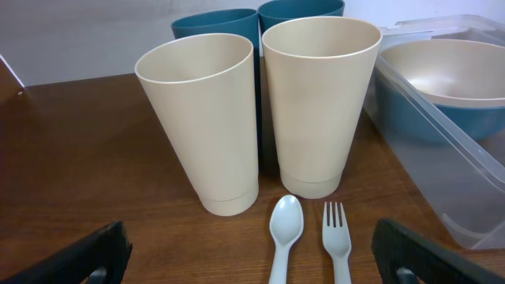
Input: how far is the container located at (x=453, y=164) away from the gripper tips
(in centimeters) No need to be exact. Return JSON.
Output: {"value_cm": 20}
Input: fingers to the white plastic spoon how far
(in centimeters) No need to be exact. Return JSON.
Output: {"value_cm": 17}
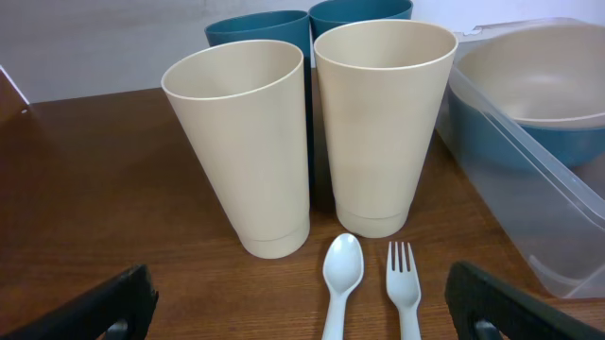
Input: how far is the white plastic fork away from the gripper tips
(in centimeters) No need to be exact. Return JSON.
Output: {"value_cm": 18}
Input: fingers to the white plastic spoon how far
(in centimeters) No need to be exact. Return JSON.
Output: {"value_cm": 17}
